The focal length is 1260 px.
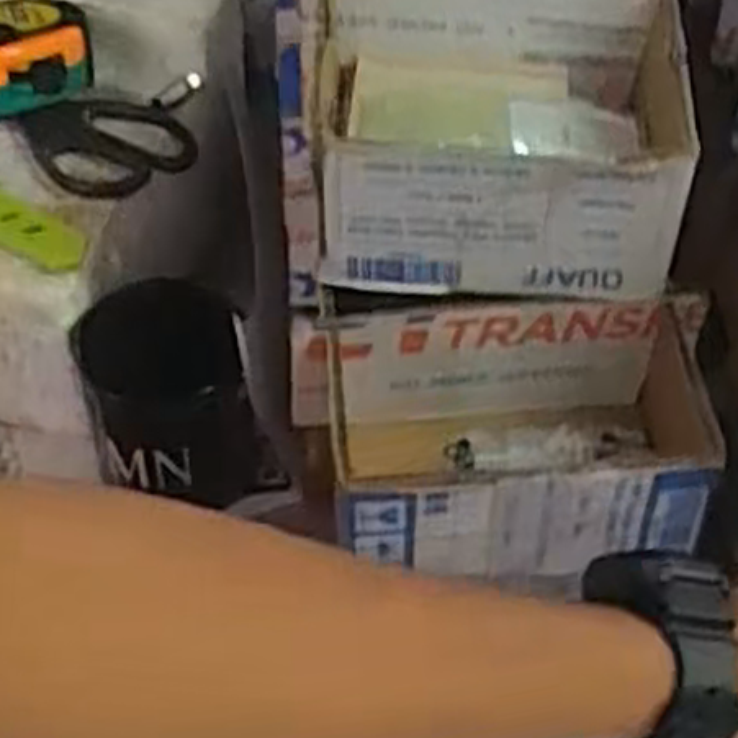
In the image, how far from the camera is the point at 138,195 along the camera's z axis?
2.157 ft

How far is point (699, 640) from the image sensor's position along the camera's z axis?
0.372 metres

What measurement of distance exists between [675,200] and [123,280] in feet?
0.948

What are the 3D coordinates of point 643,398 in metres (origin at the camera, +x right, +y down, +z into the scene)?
(0.132, 0.014, 0.603)

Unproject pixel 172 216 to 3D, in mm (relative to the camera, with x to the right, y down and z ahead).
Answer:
(-102, -80, 666)

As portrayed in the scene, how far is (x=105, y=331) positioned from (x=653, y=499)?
10.79 inches

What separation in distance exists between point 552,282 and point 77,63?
302mm

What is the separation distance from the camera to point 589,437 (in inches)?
22.96

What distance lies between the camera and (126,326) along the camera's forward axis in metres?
0.620

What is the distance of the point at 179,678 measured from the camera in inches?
12.17

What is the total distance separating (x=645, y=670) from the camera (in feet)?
1.178

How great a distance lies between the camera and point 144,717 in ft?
1.012

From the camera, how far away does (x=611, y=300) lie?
1.784ft

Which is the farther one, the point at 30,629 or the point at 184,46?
the point at 184,46

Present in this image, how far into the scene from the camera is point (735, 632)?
0.381m

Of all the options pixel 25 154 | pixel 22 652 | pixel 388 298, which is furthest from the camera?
pixel 25 154

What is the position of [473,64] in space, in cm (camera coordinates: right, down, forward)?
(5.1, -14.8, 60.6)

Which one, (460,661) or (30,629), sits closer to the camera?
(30,629)

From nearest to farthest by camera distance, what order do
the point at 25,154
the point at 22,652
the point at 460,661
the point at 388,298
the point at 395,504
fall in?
the point at 22,652 → the point at 460,661 → the point at 395,504 → the point at 388,298 → the point at 25,154

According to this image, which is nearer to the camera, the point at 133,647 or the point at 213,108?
the point at 133,647

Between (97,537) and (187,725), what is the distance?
0.171ft

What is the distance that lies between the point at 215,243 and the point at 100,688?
39.7 centimetres

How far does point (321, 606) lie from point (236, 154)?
388 mm
